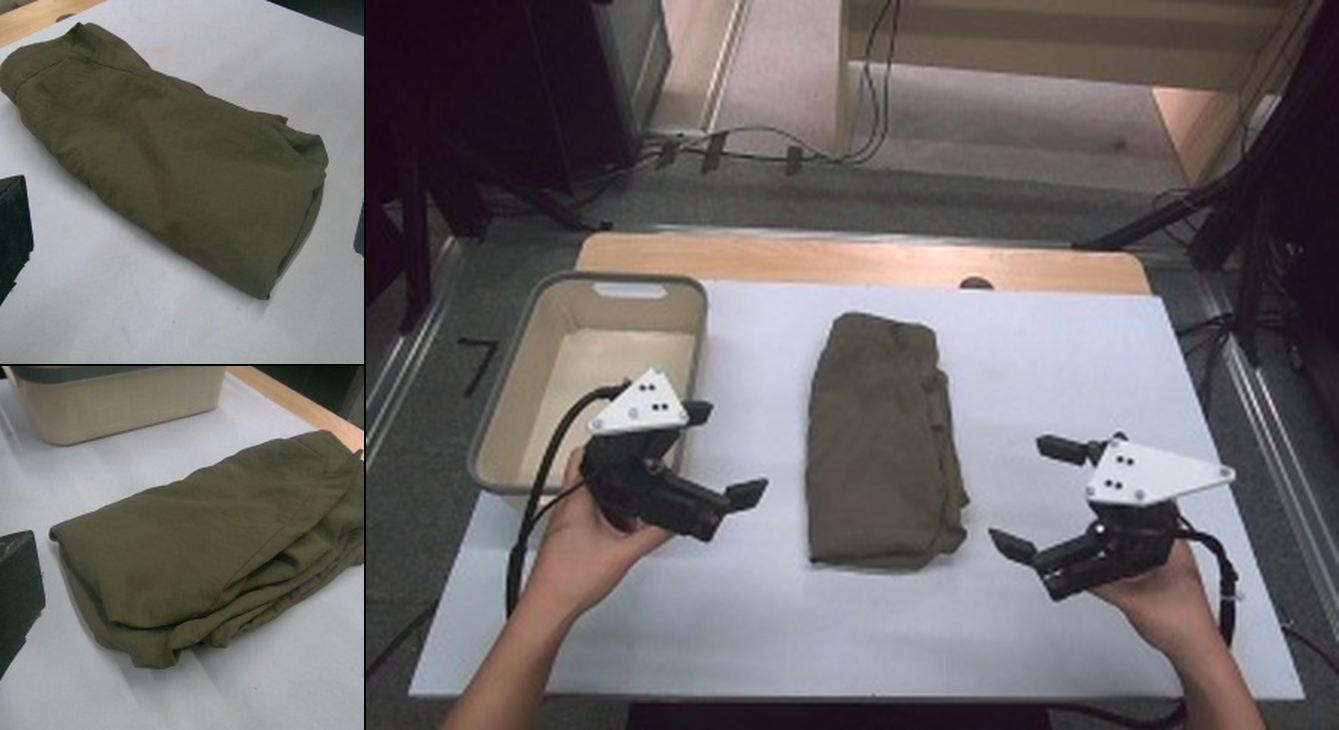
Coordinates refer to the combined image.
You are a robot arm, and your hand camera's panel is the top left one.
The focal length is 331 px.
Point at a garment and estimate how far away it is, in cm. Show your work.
Position in the image: (170, 152)
Edges: (2, 63), (310, 229)
Span in pixels = √((310 - 2)² + (229 - 63)²) = 350 px
True span ≈ 29.9 cm
Depth = focal length × true span / span in pixels = 331 × 29.9 / 350 = 28.3 cm
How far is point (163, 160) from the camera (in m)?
0.26
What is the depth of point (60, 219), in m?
0.26
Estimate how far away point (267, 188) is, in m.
0.26
